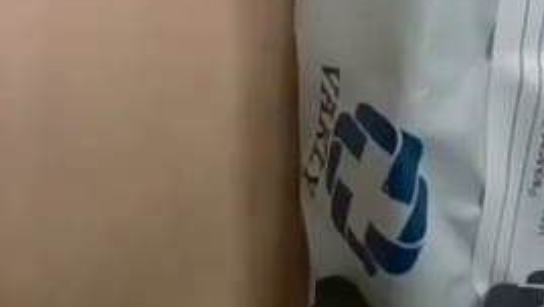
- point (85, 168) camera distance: 9.8 centimeters
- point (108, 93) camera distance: 9.9 centimeters
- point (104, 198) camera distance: 10.0 centimeters
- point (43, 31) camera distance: 9.3 centimeters
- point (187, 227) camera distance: 10.9 centimeters
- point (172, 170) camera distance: 10.6 centimeters
